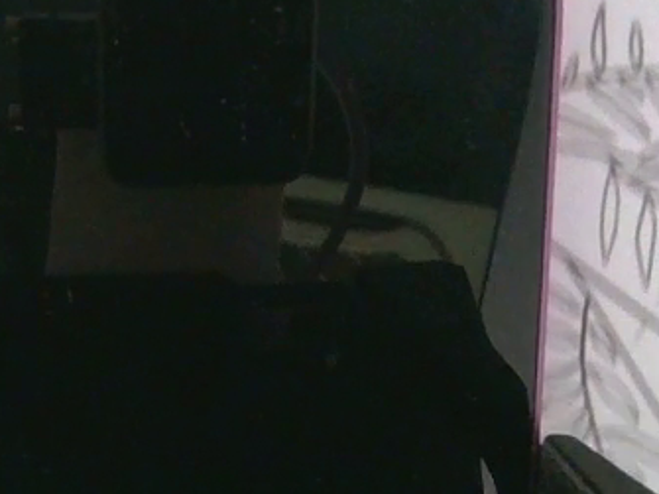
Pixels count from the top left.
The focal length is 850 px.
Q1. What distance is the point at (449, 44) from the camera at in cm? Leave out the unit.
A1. 8.8

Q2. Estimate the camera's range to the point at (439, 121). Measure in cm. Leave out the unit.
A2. 8.9

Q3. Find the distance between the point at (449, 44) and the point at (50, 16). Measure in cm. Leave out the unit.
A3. 4.0

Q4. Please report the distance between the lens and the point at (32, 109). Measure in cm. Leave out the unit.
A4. 8.0

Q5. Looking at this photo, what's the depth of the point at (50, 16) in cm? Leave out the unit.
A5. 7.9

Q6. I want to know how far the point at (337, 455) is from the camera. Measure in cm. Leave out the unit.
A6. 9.3

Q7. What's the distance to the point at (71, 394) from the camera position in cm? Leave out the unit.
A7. 8.6

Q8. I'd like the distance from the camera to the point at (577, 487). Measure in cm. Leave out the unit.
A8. 8.7

